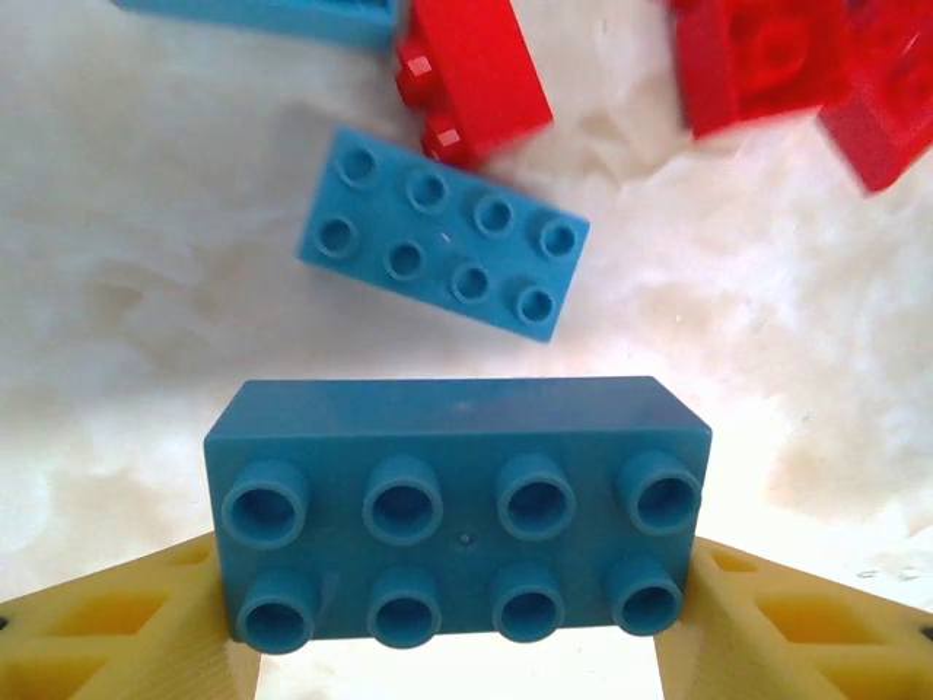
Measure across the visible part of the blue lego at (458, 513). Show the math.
Physical size: about 3.5 cm
Edges: (457, 380), (460, 631)
Size in pixels = sqrt((460 - 457)^2 + (631 - 380)^2) = 251 px
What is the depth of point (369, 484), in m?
0.070
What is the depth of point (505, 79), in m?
0.119
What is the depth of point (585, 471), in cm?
7.5
